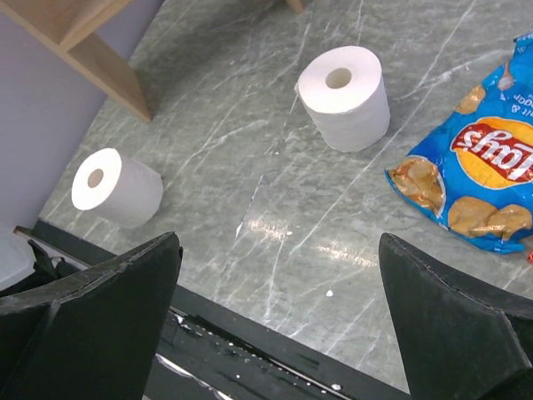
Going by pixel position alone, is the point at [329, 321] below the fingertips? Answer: yes
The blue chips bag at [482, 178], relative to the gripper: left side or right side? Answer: right
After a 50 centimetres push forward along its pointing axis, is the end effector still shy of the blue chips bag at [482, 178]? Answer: no
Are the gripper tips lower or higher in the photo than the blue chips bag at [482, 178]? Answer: lower
